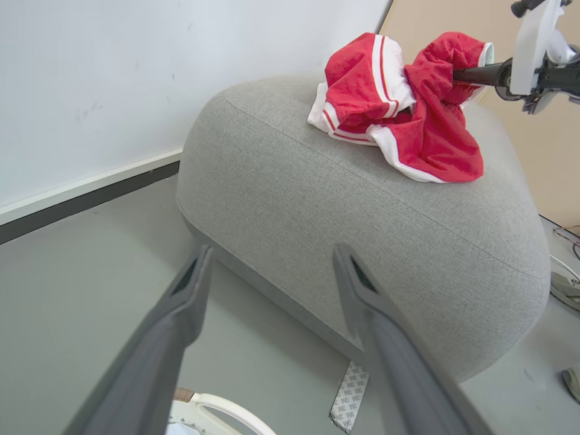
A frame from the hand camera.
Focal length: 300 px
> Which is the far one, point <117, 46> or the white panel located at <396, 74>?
Point <117, 46>.
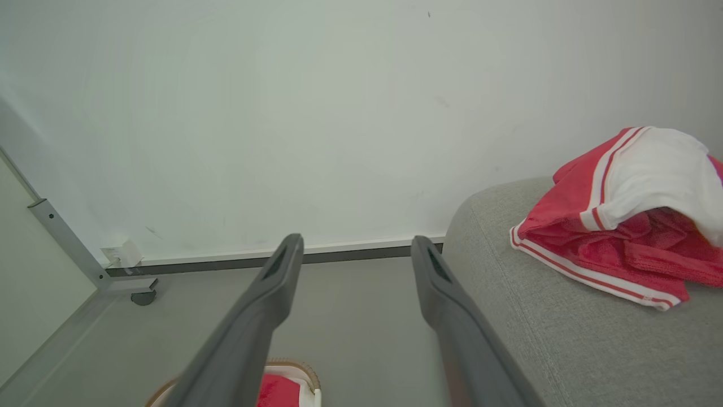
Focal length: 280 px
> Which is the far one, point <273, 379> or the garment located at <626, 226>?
Point <273, 379>.
